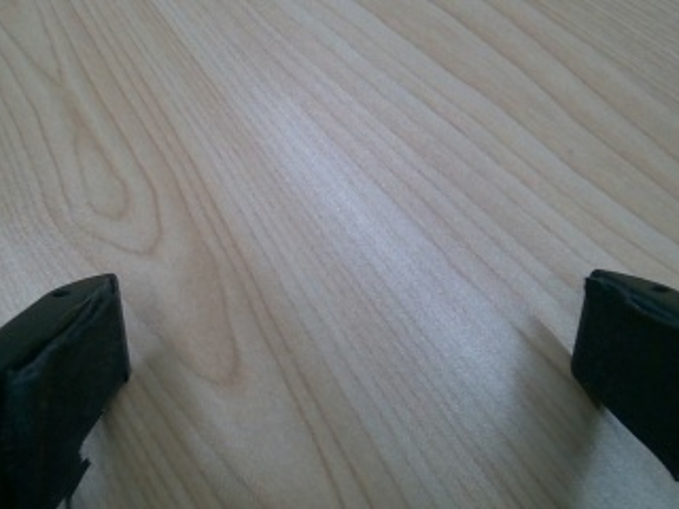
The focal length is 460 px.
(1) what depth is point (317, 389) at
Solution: I'd estimate 94 mm.
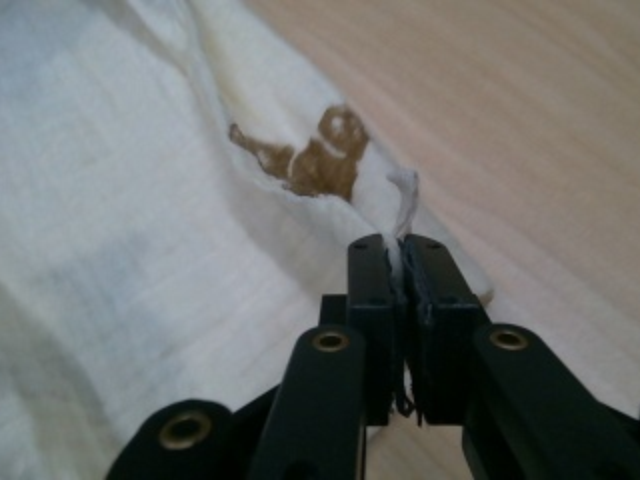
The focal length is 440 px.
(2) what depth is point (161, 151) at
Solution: I'd estimate 183 mm.
